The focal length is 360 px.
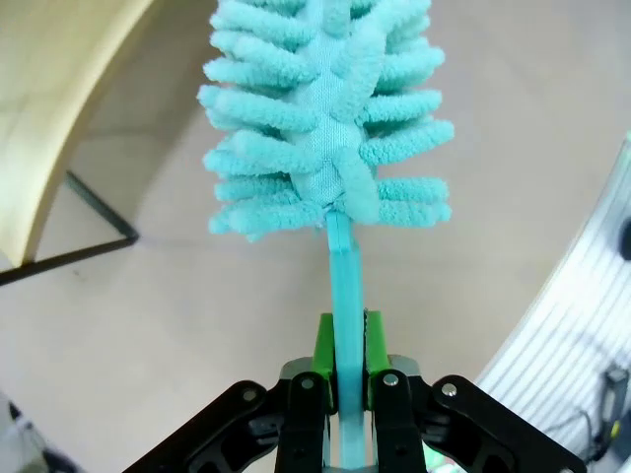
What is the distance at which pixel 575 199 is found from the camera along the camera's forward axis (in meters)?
0.303

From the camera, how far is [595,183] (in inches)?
11.74

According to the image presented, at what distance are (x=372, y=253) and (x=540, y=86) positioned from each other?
0.247 m

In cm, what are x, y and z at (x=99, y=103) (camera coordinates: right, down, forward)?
(-12.5, -7.9, 16.7)

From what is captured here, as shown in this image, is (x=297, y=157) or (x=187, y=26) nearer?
(x=297, y=157)

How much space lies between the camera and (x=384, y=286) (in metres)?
0.325

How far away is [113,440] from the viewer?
1.218 feet

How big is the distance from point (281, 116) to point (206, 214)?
24.7cm

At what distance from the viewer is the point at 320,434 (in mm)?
81

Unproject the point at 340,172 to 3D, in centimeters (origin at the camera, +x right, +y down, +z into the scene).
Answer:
(0.7, -1.9, 10.0)

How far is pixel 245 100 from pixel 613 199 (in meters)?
0.605

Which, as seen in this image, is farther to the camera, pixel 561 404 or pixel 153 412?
pixel 561 404

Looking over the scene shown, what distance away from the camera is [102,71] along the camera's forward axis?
15.3 centimetres

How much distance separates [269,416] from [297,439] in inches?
0.64

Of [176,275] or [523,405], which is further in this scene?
[523,405]

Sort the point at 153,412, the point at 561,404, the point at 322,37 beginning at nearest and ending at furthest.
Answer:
the point at 322,37 → the point at 153,412 → the point at 561,404

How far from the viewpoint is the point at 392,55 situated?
10.8 cm

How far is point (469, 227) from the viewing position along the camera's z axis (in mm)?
313

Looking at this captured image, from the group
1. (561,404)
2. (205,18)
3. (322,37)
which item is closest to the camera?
(322,37)

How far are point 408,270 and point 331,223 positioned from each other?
9.10 inches

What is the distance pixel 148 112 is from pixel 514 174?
36.4 cm

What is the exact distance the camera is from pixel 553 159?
0.299 meters

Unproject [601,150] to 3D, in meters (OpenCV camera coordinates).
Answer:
(0.310, -0.099, 0.293)
